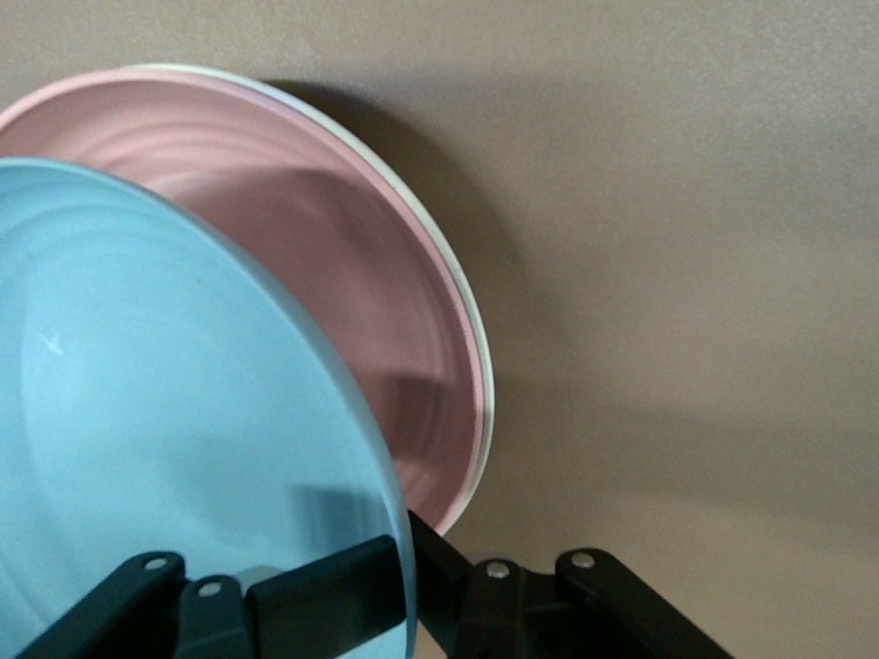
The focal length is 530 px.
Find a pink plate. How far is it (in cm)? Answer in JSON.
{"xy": [224, 144], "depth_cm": 16.3}
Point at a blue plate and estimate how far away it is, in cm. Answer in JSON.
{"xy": [184, 415], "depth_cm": 15.4}
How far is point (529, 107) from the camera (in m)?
0.155
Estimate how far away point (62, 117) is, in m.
0.158
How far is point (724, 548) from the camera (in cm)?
19.4
